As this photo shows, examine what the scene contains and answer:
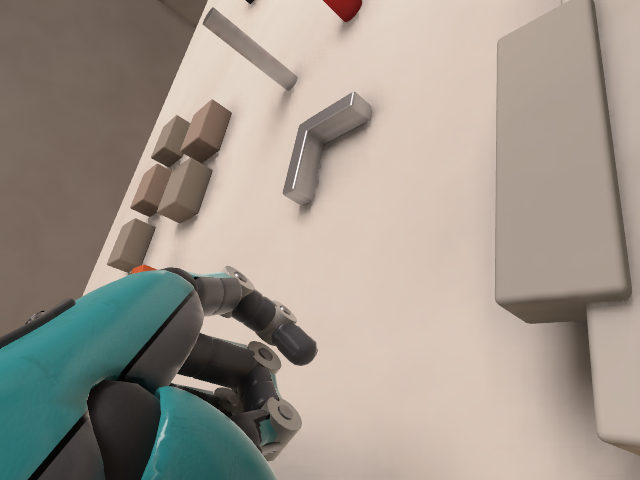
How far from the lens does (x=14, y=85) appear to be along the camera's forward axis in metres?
2.63

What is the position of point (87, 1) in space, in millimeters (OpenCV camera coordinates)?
(-1652, -1694, 3047)

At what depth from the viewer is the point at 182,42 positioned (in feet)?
11.54

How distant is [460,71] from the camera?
0.757ft

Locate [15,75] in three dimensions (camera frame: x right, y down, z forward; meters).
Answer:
(-1.879, -1.015, 2.647)

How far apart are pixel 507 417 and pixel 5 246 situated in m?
2.95

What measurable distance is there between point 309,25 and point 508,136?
0.35 metres

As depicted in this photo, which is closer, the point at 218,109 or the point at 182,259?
the point at 182,259

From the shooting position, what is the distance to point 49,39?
9.263 feet

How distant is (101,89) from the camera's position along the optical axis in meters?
2.99

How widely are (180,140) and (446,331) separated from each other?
1.637 ft

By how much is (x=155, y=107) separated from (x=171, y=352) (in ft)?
11.65

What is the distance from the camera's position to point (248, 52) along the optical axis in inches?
14.37

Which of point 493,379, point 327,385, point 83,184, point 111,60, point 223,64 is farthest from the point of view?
point 111,60

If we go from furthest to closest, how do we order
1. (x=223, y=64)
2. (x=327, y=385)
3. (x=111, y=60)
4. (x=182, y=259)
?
(x=111, y=60) > (x=223, y=64) > (x=182, y=259) > (x=327, y=385)

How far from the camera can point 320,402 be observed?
0.21 metres

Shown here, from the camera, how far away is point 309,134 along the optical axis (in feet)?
0.97

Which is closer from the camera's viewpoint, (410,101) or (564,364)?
(564,364)

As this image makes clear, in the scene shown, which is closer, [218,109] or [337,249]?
[337,249]

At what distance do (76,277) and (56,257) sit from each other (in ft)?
0.54

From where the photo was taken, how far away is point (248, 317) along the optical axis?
117mm

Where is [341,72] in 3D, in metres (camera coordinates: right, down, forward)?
(0.017, -0.130, 0.333)
